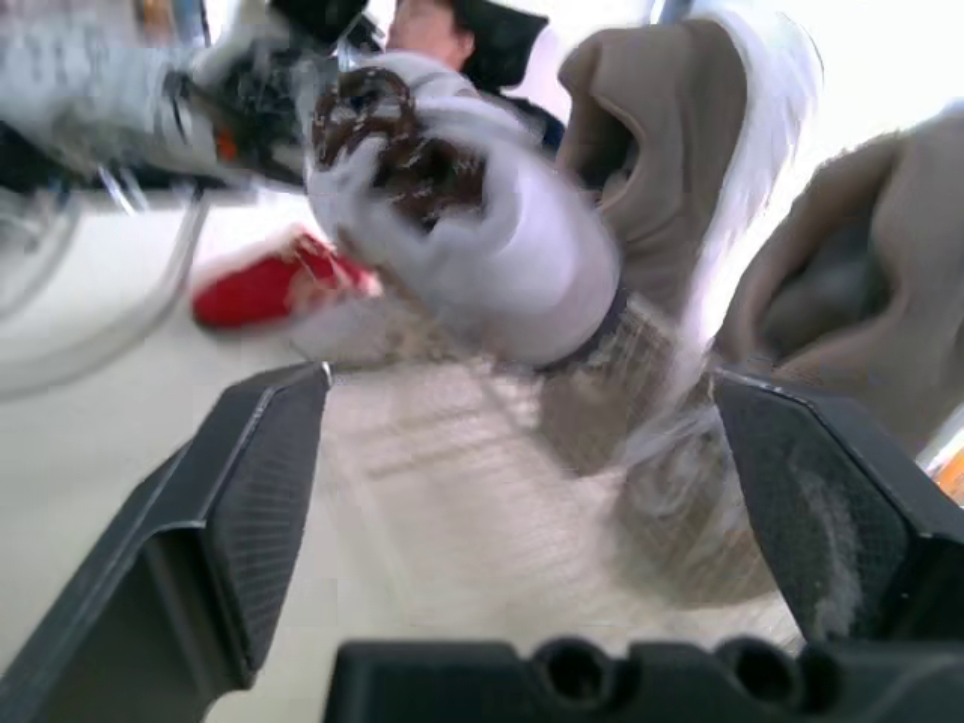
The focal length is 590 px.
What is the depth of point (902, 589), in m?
0.06
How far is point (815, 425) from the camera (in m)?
0.07
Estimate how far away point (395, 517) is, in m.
0.39
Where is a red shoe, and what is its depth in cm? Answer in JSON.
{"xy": [303, 277], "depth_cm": 52.5}
